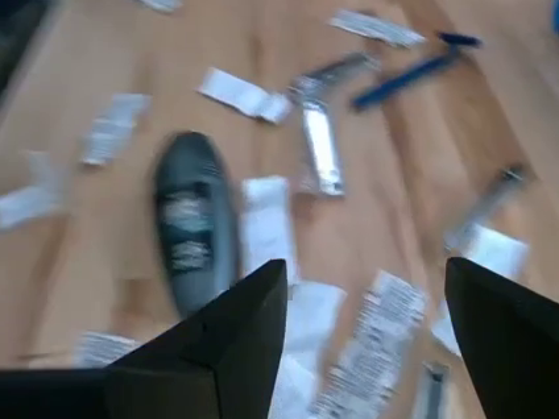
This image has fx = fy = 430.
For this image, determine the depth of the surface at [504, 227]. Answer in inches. 9.4 in.
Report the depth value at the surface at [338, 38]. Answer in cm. 37.5 cm.
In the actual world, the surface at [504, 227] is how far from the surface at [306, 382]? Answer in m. 0.144 m.
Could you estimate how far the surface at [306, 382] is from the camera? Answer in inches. 8.2 in.
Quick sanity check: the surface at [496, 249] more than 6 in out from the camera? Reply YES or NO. YES.
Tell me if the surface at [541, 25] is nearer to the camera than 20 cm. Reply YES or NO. NO.
